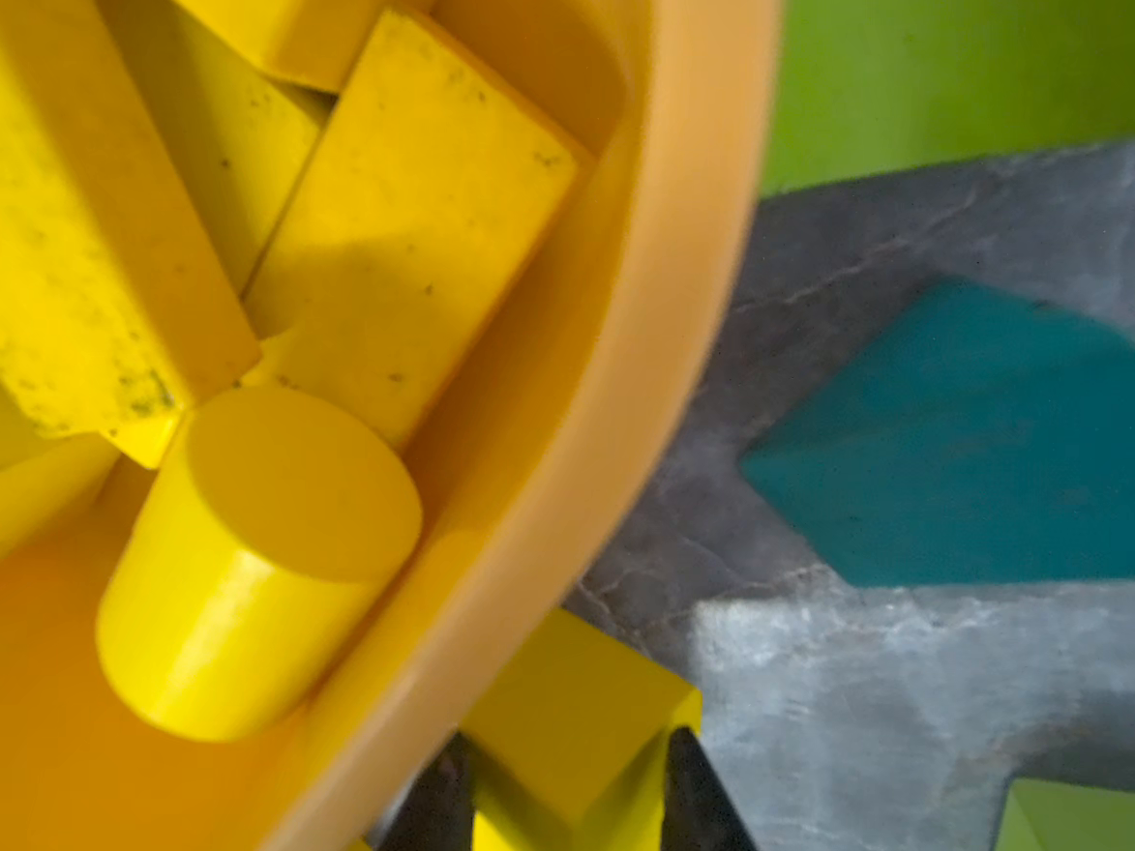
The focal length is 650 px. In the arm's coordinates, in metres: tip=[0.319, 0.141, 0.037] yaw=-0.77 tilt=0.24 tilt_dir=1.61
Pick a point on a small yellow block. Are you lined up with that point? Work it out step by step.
Small yellow block: pixel (561, 815)
Spot straight below the gripper: (561, 775)
Offset right in the image ≈ 0.002 m
Offset up in the image ≈ 0.004 m
Image right, in the arm's axes = (cos(yaw), sin(yaw)) = (cos(-0.77), sin(-0.77)) = (0.718, -0.696)
Image up, in the arm's axes = (-sin(yaw), cos(yaw)) = (0.696, 0.718)
Move = offset right * image right + offset up * image up = 0.002 * (0.718, -0.696) + 0.004 * (0.696, 0.718) = (0.004, 0.001) m
Target = tip + move = (0.319, 0.141) + (0.004, 0.001) = (0.323, 0.142) m
Length of the move = sqrt(0.004^2 + 0.001^2) = 0.004 m
Lined up (within 0.02 m)? 0.004 < 0.02, so yes
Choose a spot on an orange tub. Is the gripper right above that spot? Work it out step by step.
Orange tub: pixel (628, 401)
Spot straight below the gripper: (561, 775)
Offset right in the image ≈ 0.011 m
Offset up in the image ≈ 0.065 m
Image right, in the arm's axes = (cos(yaw), sin(yaw)) = (cos(-0.77), sin(-0.77)) = (0.718, -0.696)
Image up, in the arm's axes = (-sin(yaw), cos(yaw)) = (0.696, 0.718)
Move = offset right * image right + offset up * image up = 0.011 * (0.718, -0.696) + 0.065 * (0.696, 0.718) = (0.053, 0.039) m
Target = tip + move = (0.319, 0.141) + (0.053, 0.039) = (0.372, 0.180) m
Length of the move = sqrt(0.053^2 + 0.039^2) = 0.066 m
Lined up (within 0.02 m)? 0.066 >= 0.02, so no
